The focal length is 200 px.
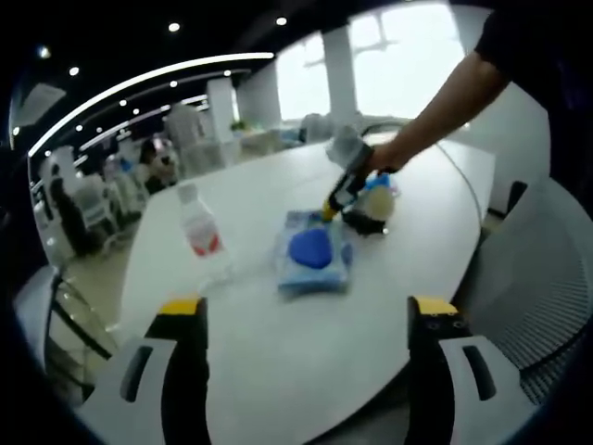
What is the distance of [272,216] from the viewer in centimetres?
49.8

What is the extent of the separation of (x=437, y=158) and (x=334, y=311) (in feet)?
3.381

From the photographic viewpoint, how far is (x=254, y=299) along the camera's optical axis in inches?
10.80

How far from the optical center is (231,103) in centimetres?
476.2

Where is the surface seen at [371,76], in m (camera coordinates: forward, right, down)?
(2.248, 0.989, -2.111)

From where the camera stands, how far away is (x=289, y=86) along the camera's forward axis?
3803 mm

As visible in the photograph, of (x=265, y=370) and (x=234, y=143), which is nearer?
(x=265, y=370)

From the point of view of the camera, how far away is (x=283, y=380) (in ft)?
0.536

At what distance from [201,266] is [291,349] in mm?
250

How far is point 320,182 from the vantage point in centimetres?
67.6

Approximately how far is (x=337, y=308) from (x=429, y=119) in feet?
1.100

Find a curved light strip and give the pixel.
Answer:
(140,78)

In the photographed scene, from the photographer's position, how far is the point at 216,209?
0.583m

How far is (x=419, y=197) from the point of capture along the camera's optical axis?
49.9cm

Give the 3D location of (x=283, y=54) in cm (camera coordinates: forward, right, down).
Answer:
(341.9, -50.8, -386.3)

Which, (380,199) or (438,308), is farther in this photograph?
(380,199)

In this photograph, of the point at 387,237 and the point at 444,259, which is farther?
the point at 387,237

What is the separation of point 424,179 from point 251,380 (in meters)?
0.755
